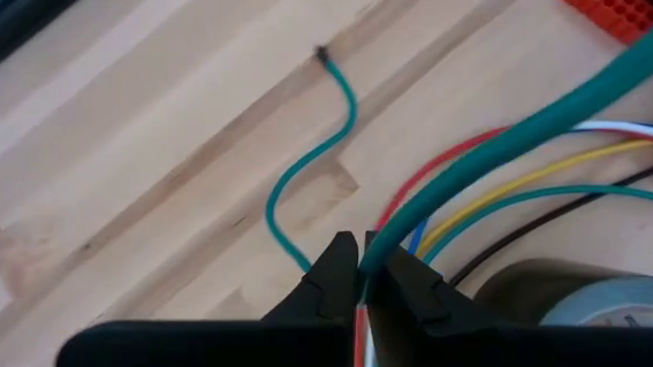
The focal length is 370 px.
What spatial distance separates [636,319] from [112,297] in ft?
0.917

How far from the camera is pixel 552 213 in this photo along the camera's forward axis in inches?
8.94

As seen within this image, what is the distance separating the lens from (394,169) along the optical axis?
23.5cm

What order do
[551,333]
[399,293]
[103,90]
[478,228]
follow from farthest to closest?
[103,90] > [478,228] > [399,293] > [551,333]

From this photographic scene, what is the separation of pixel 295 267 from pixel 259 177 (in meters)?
0.061

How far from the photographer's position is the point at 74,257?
240 mm

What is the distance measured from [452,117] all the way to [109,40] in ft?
0.775

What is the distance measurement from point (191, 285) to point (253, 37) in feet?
0.550

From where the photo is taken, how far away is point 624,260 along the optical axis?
8.78 inches

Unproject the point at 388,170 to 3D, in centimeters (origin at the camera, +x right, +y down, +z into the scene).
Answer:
(3.9, -0.8, 23.5)

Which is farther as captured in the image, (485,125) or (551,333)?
(485,125)

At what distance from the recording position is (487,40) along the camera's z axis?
240 millimetres

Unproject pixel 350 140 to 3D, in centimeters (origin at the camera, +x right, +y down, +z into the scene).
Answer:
(1.5, -2.7, 23.8)

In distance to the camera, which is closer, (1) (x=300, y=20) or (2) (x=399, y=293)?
(2) (x=399, y=293)

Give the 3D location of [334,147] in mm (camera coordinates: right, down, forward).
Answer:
(5, -23, 238)

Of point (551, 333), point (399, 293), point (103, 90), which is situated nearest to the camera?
point (551, 333)

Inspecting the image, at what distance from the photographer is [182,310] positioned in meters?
0.233

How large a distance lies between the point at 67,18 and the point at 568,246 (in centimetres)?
36.3

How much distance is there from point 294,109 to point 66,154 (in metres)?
0.158

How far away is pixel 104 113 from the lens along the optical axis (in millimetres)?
249

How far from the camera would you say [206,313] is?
23.2 cm

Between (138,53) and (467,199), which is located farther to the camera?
(138,53)

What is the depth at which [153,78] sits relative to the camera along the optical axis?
0.818 feet
